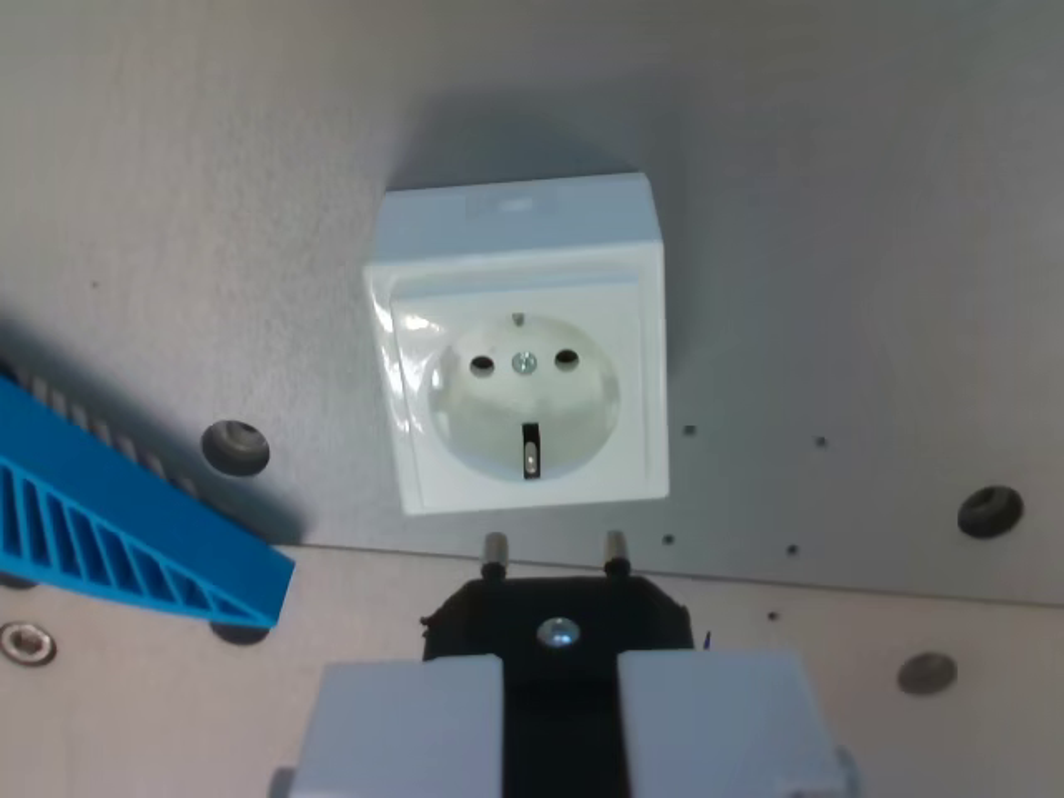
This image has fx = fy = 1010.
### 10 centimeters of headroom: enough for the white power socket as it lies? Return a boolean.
true

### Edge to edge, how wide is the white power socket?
Something like 5.9 centimeters.

